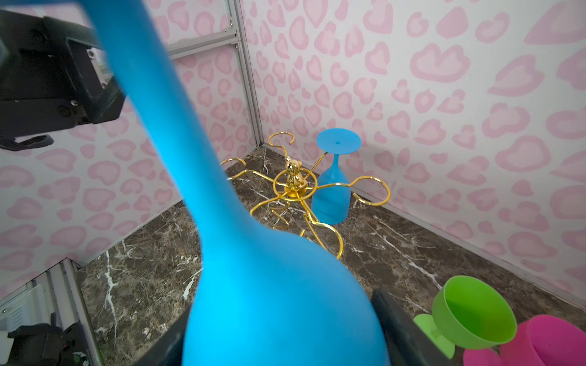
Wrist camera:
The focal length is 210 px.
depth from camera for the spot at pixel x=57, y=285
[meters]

0.53

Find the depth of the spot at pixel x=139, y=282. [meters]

0.52

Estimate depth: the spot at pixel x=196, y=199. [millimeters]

41

